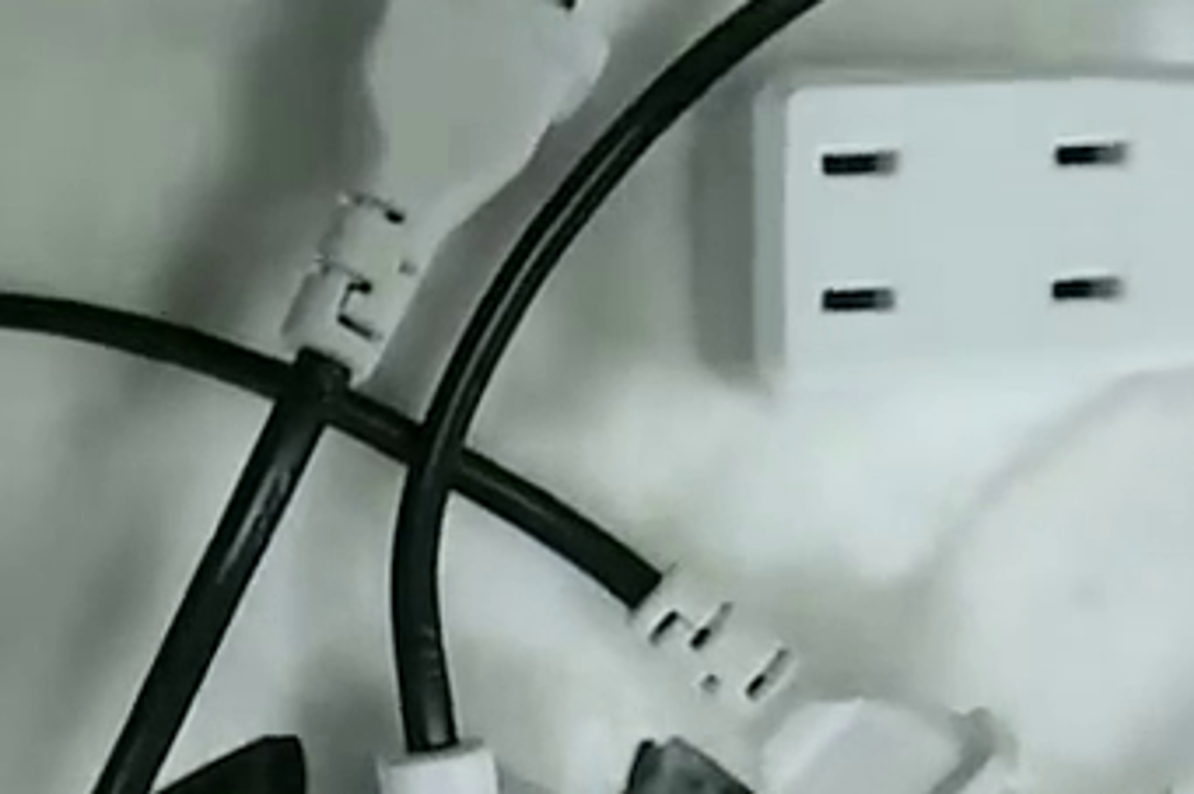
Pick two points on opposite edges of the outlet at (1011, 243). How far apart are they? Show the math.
True size ≈ 2.8 cm
Opposite edges: (1010, 76), (1013, 370)
Size in the image = √((1013 − 1010)² + (370 − 76)²) = 294 px
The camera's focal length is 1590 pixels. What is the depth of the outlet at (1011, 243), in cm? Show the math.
Depth = focal length × true size ÷ size in the image = 1590 × 2.8 ÷ 294 = 15.1 cm
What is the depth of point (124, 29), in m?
0.16
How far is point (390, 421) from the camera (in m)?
0.16
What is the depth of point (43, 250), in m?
0.17
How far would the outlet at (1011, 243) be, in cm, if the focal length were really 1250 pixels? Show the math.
Depth = focal length × true size ÷ size in the image = 1250 × 2.8 ÷ 294 = 11.9 cm
